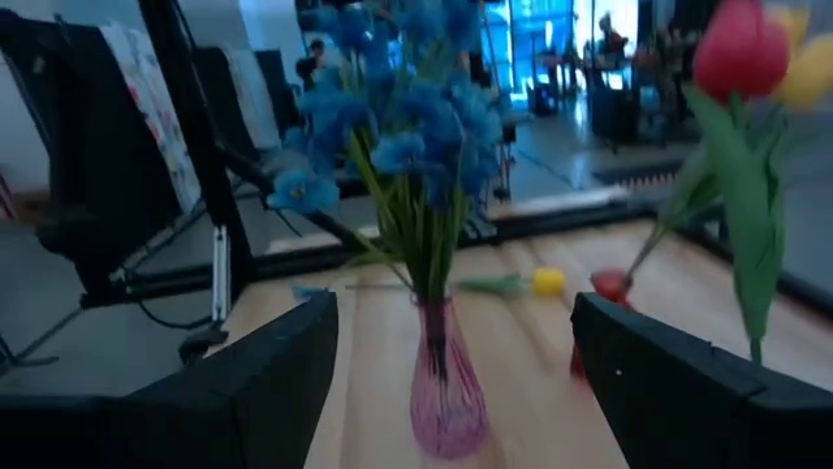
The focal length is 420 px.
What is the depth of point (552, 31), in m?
4.72
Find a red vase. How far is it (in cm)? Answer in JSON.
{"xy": [608, 280], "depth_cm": 38.4}
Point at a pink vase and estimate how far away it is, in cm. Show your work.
Position in the image: (449, 418)
Endpoints: (411, 385), (475, 376)
Size in pixels = sqrt((475 - 411)^2 + (385 - 376)^2) = 65 px
Physical size ≈ 5.4 cm
Depth = focal length * physical size / size in pixels = 420 * 5.4 / 65 = 34.9 cm
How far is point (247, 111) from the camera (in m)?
4.90
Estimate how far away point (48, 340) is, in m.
2.23
